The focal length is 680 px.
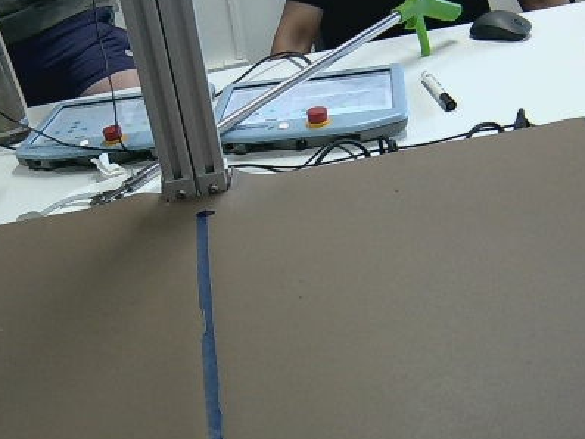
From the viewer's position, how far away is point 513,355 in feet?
1.47

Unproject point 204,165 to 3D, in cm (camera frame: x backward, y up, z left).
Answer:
(-66.6, 5.2, 8.6)

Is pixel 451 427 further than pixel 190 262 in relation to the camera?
No

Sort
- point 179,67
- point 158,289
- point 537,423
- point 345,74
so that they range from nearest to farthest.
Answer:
point 537,423 → point 158,289 → point 179,67 → point 345,74

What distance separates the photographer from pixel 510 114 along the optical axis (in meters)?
1.01

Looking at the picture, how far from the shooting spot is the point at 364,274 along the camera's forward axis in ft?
1.79

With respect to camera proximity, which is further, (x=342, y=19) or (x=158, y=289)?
(x=342, y=19)

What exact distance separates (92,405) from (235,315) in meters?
0.13

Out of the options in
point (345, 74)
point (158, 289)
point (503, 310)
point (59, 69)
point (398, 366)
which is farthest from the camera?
point (59, 69)

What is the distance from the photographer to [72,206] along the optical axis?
3.004ft

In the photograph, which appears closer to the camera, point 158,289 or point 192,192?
point 158,289

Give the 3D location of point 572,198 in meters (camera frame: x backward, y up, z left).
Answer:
(-0.603, 0.017, -0.238)

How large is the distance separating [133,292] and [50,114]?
72.5 centimetres

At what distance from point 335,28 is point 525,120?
79.8cm

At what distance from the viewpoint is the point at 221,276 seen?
56.7 cm

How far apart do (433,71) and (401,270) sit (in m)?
0.73

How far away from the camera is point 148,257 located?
23.90 inches

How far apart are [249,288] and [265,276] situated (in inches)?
0.75

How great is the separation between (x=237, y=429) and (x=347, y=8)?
4.101 ft

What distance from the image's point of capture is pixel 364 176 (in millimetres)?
685

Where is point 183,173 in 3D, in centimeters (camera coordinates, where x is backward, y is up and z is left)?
(-66.6, 4.5, 10.7)

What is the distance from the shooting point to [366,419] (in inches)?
16.38

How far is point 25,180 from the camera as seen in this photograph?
1031 millimetres
